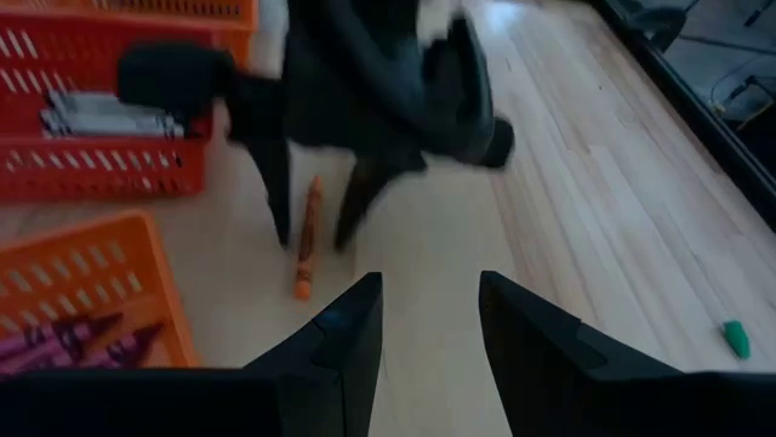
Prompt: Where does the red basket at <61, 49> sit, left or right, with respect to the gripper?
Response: I'm going with left.

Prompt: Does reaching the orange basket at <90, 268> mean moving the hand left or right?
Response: Left for the orange basket at <90, 268>.

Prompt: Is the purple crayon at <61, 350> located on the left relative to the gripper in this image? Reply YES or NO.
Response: YES

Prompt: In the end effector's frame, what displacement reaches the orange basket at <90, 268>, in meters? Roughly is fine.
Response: It's 0.15 m left, 0.03 m down and 0.06 m forward.

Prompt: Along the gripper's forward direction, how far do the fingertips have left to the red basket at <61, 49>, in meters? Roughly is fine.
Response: Around 0.17 m forward.

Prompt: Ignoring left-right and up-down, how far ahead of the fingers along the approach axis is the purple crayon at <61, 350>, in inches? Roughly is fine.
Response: About 2 in.

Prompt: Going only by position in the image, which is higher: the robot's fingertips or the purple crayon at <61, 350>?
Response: In the image, the robot's fingertips appear higher than the purple crayon at <61, 350>.

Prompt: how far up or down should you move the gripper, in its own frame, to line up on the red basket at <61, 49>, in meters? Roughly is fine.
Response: The up/down offset of the red basket at <61, 49> from the tool axis, in the gripper's own frame, is 0.07 m up.

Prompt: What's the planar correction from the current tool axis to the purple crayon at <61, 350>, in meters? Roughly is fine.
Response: The alignment correction needed for the purple crayon at <61, 350> in the end effector's frame is 0.16 m left and 0.06 m down.

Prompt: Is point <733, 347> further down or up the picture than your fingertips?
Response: Point <733, 347> is further down in the picture.

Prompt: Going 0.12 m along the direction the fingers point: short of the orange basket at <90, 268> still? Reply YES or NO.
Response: NO

